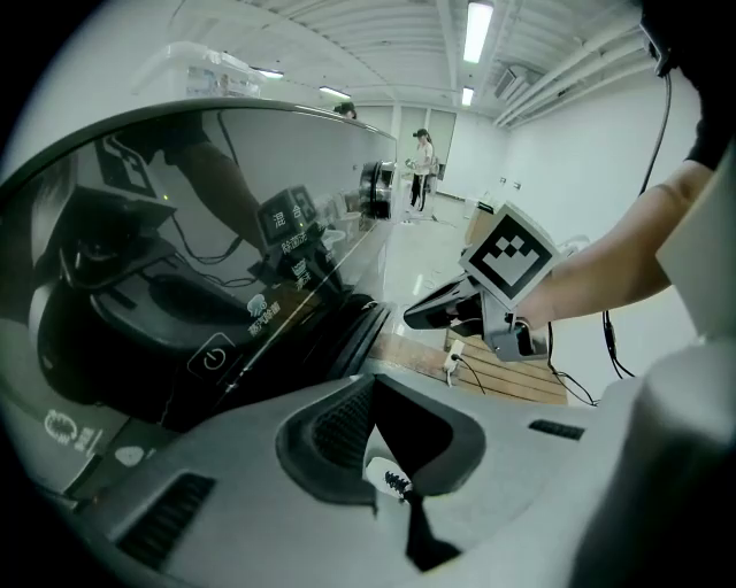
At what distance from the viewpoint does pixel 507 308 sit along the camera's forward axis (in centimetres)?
12.1

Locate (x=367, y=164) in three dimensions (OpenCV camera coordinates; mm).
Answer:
(-3, -106, 127)

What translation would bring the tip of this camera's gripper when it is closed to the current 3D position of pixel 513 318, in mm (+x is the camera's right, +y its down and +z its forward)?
(125, -27, 23)

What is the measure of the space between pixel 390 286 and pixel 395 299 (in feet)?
0.548

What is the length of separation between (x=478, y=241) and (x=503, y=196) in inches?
198.53

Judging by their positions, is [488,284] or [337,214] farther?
[488,284]

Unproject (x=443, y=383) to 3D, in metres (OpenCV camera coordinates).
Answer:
(0.357, 0.455, 0.753)

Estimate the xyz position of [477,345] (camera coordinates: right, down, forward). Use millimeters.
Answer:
(733, 375, 1045)

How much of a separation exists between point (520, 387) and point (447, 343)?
0.581 meters

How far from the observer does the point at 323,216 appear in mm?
94

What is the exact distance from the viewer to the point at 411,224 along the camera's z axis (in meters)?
2.837

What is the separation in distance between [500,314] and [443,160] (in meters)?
5.951

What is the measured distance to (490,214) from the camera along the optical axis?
1.990m

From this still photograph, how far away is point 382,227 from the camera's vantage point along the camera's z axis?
213 mm

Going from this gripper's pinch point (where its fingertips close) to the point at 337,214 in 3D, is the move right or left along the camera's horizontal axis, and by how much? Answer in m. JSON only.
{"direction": "left", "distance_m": 0.030}

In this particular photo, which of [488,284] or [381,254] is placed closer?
[488,284]

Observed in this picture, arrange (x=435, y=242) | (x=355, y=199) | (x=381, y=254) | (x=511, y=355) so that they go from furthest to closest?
(x=435, y=242) > (x=381, y=254) > (x=511, y=355) > (x=355, y=199)

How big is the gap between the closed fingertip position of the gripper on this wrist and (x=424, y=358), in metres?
0.846

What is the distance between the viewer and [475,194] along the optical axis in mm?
3979

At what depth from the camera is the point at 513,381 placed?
805 millimetres

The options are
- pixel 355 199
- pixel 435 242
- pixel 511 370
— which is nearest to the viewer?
pixel 355 199

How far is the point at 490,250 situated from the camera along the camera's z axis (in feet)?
0.400

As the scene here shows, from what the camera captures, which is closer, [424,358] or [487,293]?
[487,293]

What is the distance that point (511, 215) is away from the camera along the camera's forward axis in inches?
4.14

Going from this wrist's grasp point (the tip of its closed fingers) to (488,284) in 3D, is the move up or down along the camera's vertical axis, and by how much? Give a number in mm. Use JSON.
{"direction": "up", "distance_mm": 59}

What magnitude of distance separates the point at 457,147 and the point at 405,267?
4.634 m

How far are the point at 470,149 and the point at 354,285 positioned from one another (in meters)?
5.705
